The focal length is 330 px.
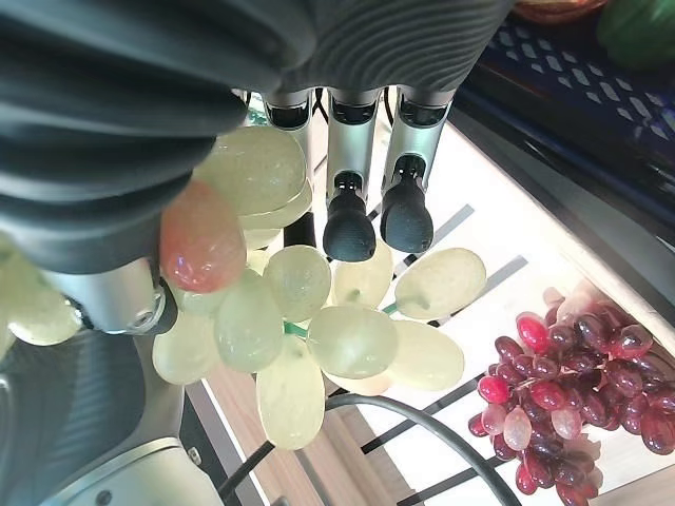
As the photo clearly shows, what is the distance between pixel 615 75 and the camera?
312 mm

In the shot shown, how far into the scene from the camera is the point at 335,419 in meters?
0.466

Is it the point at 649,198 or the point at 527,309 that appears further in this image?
the point at 527,309

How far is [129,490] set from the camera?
136 millimetres

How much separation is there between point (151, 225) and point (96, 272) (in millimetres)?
14

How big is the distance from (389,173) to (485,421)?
0.293 m

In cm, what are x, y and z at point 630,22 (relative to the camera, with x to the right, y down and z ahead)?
(27.7, -21.9, 28.9)

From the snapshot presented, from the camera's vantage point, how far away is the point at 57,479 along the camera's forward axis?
13.0 cm

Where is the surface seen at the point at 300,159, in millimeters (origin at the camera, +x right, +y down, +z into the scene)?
(-6, -30, 92)

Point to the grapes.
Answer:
[315, 307]

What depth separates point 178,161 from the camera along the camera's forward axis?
57mm

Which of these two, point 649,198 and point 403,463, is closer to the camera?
point 649,198

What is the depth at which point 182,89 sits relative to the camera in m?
0.050

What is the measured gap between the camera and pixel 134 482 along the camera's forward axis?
0.454ft

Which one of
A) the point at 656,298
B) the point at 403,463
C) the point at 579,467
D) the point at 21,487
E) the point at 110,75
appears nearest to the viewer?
the point at 110,75

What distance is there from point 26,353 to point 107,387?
3.2 centimetres

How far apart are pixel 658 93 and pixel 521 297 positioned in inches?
8.66

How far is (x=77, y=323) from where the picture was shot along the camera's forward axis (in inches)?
4.55
